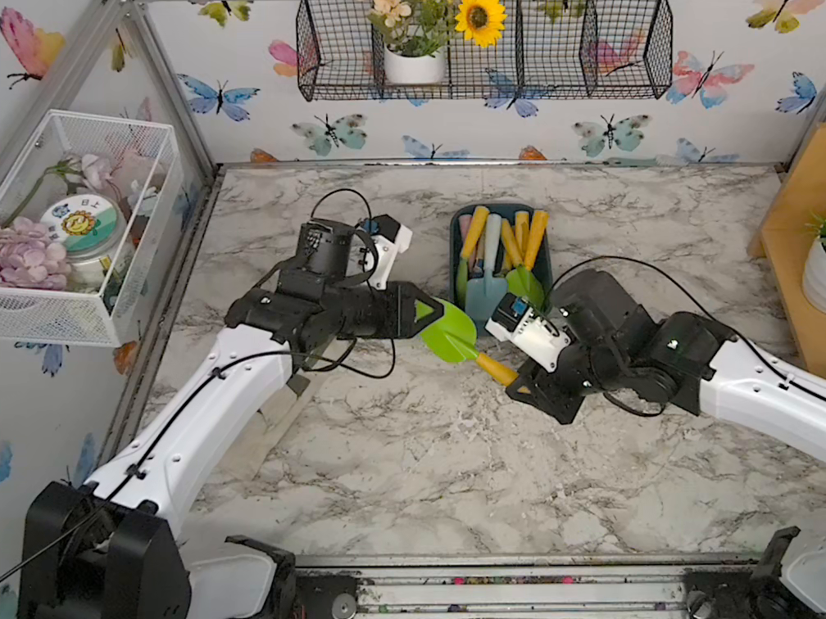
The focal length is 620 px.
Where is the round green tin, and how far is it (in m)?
(87, 225), 0.666 m
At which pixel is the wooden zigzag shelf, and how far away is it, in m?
(809, 163), 0.919 m
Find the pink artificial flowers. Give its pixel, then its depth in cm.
(22, 253), 60.8 cm
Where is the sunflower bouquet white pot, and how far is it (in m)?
(419, 11), 0.878 m
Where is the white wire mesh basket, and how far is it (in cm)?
(71, 241), 65.4 cm
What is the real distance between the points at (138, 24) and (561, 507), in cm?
97.4
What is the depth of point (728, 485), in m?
0.85
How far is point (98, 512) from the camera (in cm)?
42.3
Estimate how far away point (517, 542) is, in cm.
80.6
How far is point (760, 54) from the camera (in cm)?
105.9
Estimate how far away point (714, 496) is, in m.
0.84
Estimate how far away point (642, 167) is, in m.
1.24
